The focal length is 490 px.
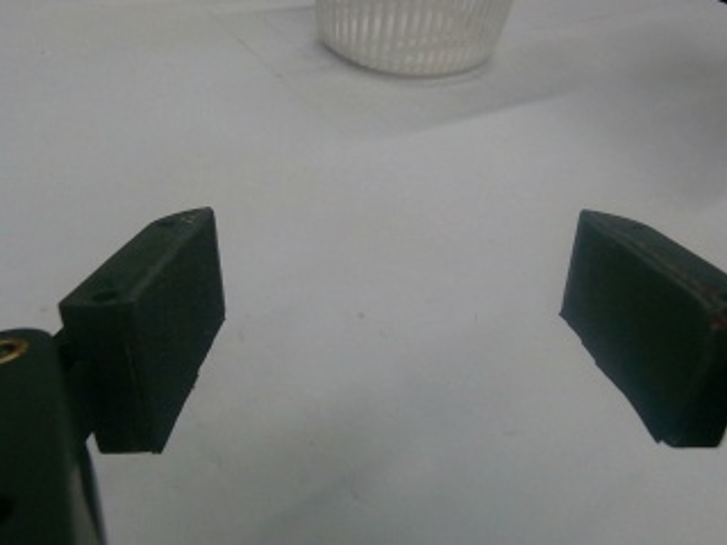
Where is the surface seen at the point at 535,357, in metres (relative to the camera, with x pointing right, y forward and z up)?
(0.060, 0.171, -0.030)

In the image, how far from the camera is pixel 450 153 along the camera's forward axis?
254mm

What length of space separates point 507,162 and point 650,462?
158 millimetres

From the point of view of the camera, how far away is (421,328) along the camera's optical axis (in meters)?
0.173

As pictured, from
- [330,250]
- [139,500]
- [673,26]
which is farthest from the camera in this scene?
[673,26]

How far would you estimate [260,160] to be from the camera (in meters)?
0.229

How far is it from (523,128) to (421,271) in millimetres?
140

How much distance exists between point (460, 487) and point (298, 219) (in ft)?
0.391

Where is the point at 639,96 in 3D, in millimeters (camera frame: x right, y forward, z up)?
(190, 333, 121)

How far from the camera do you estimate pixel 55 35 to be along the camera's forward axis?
0.288 m

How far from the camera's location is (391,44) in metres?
0.288

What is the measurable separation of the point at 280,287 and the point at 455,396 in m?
0.072

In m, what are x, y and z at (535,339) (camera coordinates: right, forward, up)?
(0.062, 0.176, -0.024)

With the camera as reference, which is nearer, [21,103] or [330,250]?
[330,250]

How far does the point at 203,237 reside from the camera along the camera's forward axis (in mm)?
99

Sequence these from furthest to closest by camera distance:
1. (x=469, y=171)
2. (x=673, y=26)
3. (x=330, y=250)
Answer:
1. (x=673, y=26)
2. (x=469, y=171)
3. (x=330, y=250)

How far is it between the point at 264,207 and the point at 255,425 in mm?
97

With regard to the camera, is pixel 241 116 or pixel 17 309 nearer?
pixel 17 309

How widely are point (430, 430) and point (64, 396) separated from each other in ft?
0.354

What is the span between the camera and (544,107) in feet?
0.992

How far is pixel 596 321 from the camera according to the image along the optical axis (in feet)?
0.316

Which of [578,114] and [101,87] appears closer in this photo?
[101,87]

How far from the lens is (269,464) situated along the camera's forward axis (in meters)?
0.134
